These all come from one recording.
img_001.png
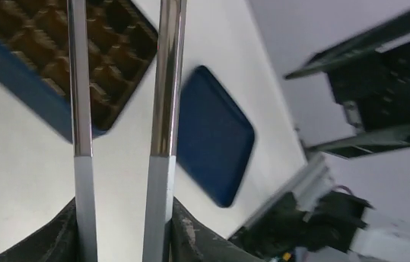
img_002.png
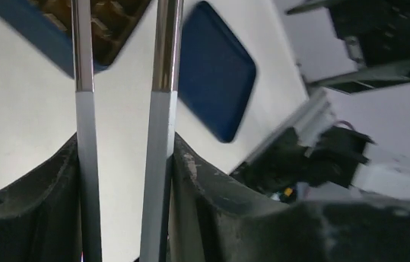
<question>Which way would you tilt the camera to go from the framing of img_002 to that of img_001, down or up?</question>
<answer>up</answer>
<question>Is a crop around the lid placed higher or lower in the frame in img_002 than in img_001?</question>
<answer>higher</answer>
